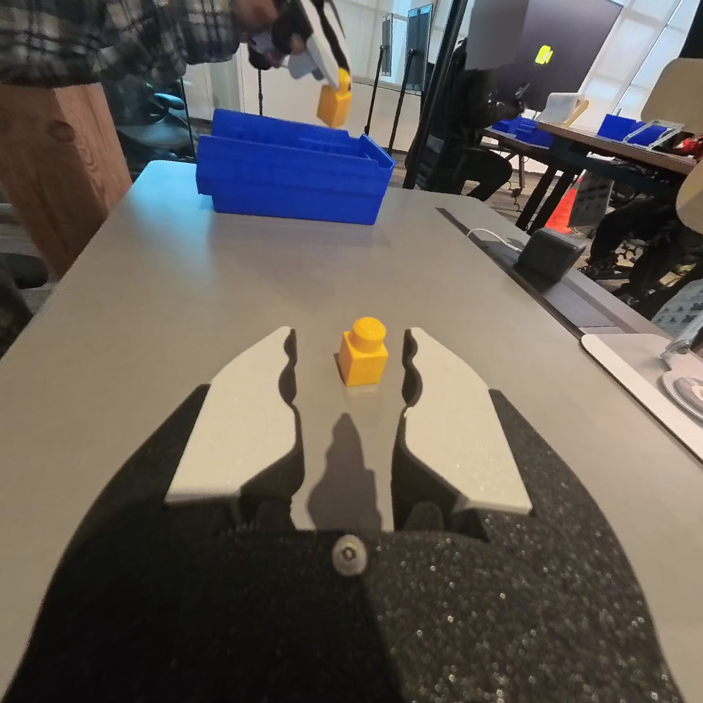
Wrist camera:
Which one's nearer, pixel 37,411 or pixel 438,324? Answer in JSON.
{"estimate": "pixel 37,411"}
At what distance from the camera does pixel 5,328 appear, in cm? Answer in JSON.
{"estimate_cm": 27.1}
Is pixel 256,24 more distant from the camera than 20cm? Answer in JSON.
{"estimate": true}
